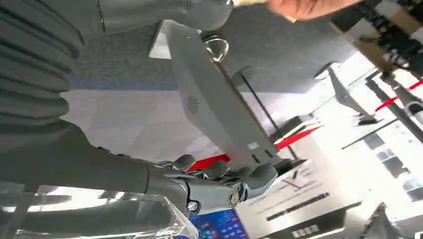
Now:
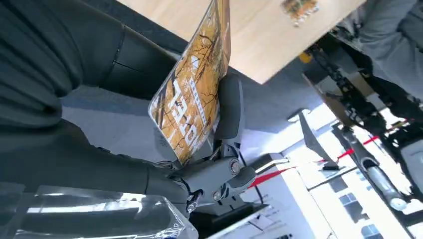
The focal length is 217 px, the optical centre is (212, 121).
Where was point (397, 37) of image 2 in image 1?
out of view
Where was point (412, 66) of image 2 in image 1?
out of view
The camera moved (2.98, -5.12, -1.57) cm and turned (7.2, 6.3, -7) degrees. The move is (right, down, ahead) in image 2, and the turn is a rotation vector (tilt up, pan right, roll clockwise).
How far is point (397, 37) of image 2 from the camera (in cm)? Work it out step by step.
Same point in image 1: out of view, so can't triangulate
Estimated depth ~ 58.0 cm
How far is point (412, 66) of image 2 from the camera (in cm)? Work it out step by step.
Same point in image 1: out of view, so can't triangulate
Estimated depth ~ 57.5 cm
